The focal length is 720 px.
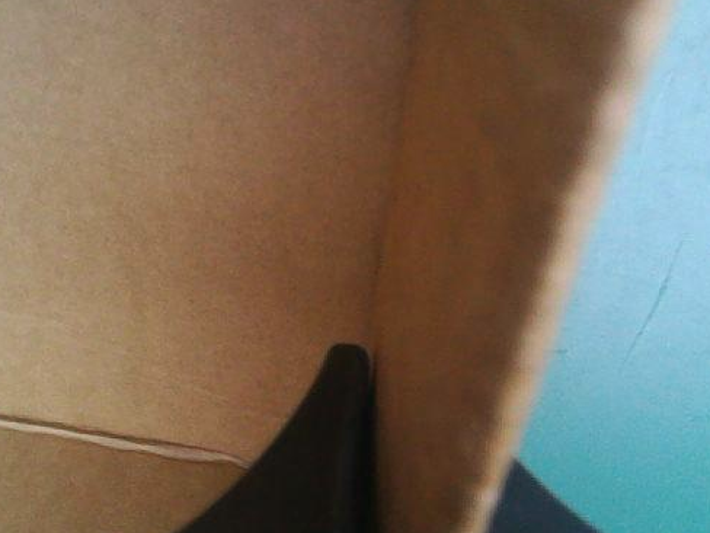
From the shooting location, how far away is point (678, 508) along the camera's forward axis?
0.767ft

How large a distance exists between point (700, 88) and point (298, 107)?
0.385 feet

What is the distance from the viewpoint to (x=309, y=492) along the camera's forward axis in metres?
0.079

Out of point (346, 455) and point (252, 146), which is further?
point (252, 146)

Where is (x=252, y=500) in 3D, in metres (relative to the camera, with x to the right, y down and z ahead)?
(-0.011, 0.024, 0.077)

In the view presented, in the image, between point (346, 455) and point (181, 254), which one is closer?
point (346, 455)

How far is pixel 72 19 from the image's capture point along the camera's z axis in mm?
198

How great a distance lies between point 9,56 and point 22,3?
0.049 ft

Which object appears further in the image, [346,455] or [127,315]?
[127,315]

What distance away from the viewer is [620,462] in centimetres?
23.0

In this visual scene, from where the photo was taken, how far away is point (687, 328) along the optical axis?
22.0 cm

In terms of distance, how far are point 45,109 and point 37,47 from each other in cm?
1.7

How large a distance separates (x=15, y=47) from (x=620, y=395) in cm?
20.4

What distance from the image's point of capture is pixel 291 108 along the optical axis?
20.0 cm

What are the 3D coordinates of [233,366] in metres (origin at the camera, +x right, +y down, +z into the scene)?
(-0.035, 0.028, 0.210)

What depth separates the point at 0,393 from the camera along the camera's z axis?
8.75 inches

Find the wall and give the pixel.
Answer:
(496, 258)

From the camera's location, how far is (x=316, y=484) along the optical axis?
81mm
